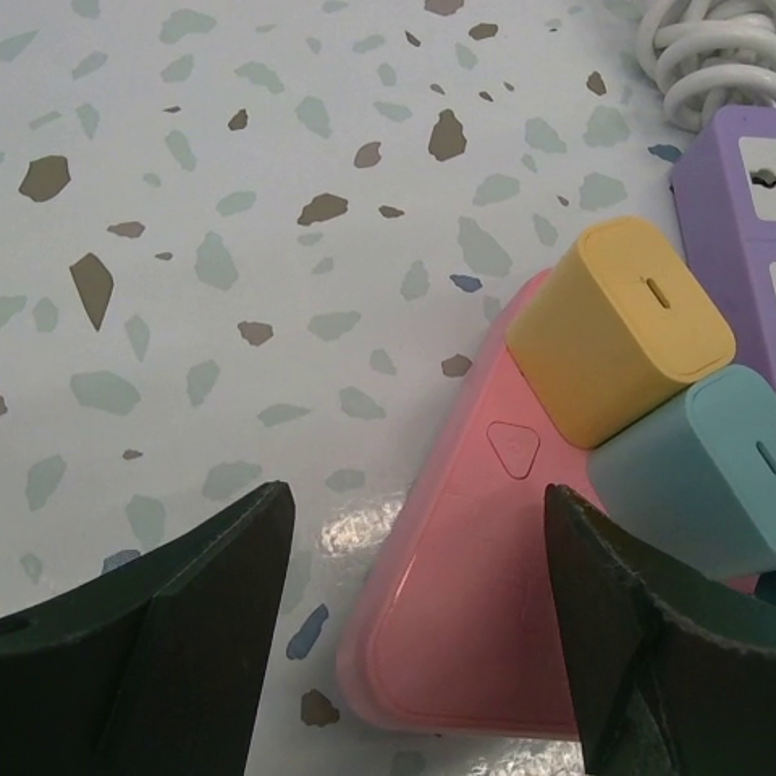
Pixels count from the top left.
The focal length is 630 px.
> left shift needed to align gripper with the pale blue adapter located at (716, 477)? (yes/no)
no
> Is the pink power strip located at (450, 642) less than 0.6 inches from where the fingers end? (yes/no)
no
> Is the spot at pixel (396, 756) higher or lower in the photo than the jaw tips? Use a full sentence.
The spot at pixel (396, 756) is lower in the photo.
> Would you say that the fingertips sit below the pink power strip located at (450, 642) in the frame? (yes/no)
No.
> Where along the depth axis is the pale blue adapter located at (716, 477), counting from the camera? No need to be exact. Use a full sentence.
The camera is 5 inches from the pale blue adapter located at (716, 477).
